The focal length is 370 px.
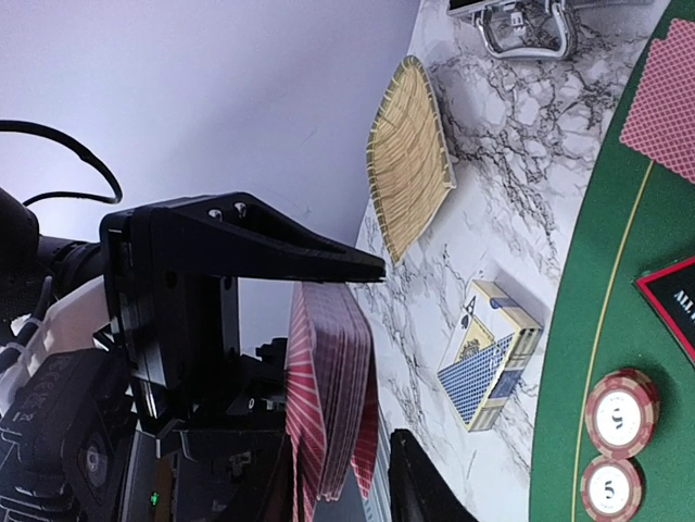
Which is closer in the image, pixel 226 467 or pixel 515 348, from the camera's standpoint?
pixel 515 348

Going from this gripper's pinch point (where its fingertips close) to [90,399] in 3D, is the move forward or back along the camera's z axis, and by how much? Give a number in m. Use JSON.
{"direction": "back", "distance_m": 0.018}

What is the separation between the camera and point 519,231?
0.24m

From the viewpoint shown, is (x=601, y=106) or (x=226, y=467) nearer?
(x=601, y=106)

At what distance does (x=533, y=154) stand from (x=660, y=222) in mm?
114

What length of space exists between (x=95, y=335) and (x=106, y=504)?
0.07 meters

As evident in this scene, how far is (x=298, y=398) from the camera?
0.10 meters

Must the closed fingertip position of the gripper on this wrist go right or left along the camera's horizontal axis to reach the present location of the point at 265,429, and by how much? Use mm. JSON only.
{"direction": "left", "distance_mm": 31}

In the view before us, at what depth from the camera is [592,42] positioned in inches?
6.62

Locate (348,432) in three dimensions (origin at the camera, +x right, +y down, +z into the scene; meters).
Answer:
(0.002, 0.045, 0.090)

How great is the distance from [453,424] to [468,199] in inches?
7.61

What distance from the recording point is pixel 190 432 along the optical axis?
5.24 inches

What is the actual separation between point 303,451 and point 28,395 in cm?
7.5

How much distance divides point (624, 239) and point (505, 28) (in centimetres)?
21.1

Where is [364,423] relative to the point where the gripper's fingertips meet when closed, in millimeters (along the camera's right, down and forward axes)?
(6, -7, 2)

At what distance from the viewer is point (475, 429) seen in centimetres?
23.5

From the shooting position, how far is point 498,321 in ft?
0.73

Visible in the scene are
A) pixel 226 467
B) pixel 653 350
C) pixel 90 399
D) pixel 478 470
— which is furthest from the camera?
pixel 226 467

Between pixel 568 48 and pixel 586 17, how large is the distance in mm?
29

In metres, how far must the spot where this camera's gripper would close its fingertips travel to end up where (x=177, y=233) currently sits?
0.08

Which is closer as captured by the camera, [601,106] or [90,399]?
[90,399]

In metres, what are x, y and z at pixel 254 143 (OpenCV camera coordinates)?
(-0.126, -0.173, 0.537)

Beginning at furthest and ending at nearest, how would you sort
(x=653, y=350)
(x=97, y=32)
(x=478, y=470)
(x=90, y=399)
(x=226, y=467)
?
(x=226, y=467) → (x=97, y=32) → (x=478, y=470) → (x=653, y=350) → (x=90, y=399)

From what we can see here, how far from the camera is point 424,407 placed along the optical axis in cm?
33.8

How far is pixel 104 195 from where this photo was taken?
0.52 m

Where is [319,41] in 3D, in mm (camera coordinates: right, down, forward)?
(-26, -303, 466)

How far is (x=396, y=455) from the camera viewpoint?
85mm
